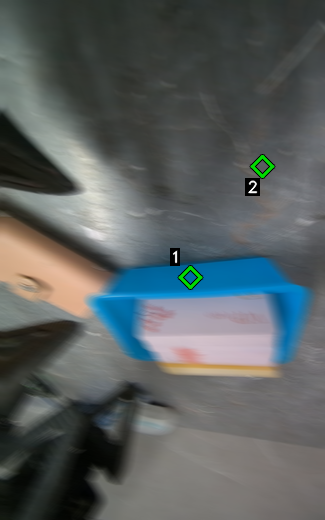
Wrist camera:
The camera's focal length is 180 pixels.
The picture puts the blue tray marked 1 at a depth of 0.125 m.
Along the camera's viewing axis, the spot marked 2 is 0.102 m out.
